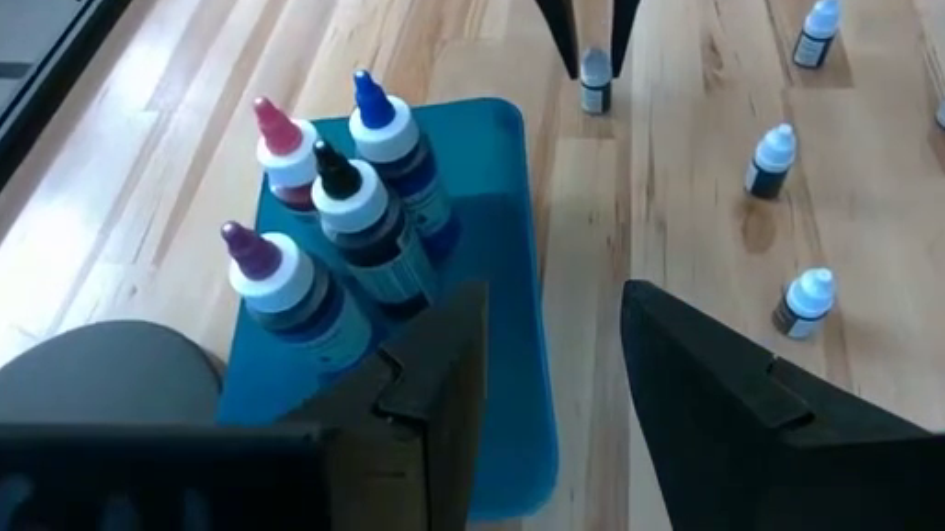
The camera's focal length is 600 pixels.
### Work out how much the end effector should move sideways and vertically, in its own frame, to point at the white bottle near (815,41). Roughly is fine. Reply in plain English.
In the end effector's frame, pointing the fingers straight at the white bottle near (815,41) calls for a shift of 17 cm to the right and 3 cm up.

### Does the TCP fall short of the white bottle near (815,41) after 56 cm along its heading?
Nope

